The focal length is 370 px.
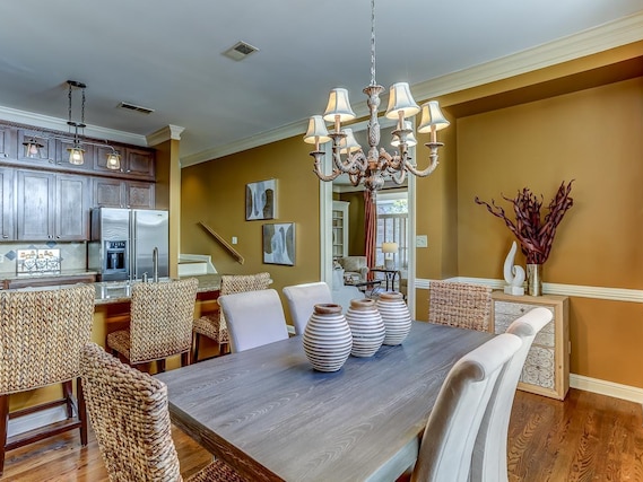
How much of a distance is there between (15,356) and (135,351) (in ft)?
2.09

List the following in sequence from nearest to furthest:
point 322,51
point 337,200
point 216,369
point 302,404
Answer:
point 302,404
point 216,369
point 322,51
point 337,200

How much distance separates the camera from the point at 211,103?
3912mm

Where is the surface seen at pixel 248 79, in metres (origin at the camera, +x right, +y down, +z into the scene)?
(-0.68, -1.48, 3.33)

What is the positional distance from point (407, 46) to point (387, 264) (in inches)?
262

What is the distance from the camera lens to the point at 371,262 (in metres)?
9.30

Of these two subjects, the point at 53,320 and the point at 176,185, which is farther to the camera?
the point at 176,185

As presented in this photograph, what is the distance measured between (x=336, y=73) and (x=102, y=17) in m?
1.80

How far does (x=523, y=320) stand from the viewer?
1502 mm

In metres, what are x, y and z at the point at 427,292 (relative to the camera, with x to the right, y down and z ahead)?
(1.02, 0.50, 3.59)

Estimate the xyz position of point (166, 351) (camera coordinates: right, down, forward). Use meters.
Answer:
(-1.09, 0.78, 2.54)

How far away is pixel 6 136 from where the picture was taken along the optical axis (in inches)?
154

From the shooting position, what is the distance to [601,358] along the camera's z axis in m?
3.01

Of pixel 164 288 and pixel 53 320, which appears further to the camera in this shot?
pixel 164 288

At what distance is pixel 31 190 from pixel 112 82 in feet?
6.04

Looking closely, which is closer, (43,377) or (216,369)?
(216,369)

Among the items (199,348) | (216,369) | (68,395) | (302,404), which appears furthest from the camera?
(199,348)

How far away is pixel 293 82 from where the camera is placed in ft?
11.2

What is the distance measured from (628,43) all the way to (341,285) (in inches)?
207

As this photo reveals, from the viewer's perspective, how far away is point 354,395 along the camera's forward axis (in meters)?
1.31

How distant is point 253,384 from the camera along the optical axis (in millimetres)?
1387

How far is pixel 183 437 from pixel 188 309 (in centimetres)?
82

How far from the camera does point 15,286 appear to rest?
12.2ft
